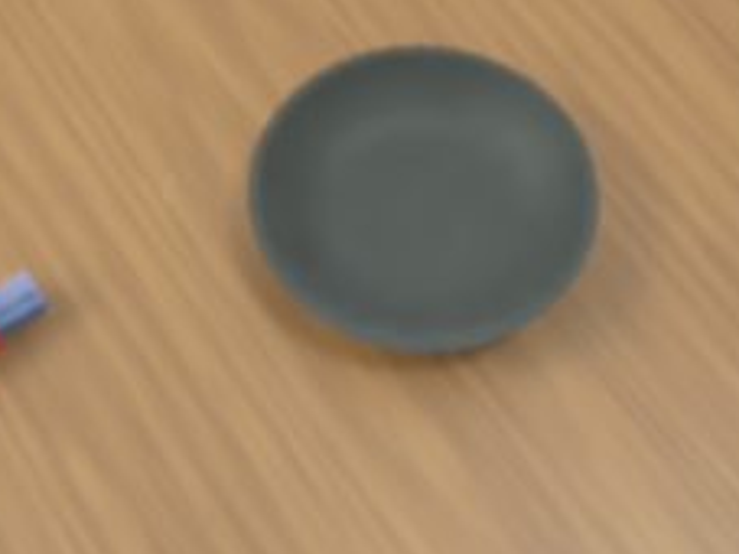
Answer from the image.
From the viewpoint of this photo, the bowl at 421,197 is 0.36 metres away.
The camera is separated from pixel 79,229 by 0.36 metres.
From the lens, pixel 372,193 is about 0.36 metres away.
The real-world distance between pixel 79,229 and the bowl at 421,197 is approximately 0.10 metres.
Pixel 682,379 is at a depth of 0.34 metres.
